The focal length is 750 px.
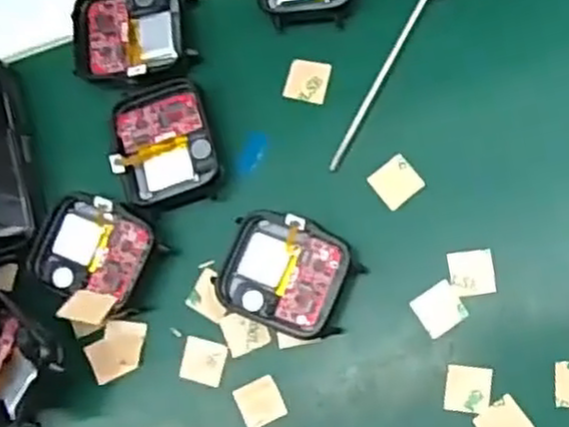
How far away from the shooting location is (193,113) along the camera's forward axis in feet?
0.95

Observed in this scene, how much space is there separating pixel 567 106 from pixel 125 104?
0.528 ft

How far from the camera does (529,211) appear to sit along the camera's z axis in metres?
0.25

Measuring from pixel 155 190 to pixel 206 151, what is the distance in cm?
2.4

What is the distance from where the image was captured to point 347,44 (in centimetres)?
28.3

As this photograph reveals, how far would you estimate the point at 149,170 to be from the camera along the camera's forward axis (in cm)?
28.8

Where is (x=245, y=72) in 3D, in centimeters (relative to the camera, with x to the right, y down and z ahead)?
(-1.3, -5.2, 29.1)

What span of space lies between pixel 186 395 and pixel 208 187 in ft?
0.24

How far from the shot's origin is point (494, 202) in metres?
0.26

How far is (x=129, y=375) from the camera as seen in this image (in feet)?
0.93

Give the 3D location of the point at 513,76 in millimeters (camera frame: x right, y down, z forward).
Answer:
(82, -49, 262)

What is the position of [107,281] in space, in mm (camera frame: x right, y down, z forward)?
(-61, 25, 283)

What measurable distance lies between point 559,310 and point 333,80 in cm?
11.7

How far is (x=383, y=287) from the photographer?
0.26m

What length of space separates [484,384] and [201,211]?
0.12 meters

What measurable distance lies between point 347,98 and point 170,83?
6.5 centimetres

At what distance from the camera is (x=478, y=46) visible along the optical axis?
26.7cm

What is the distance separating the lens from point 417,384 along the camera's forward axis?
0.825 feet
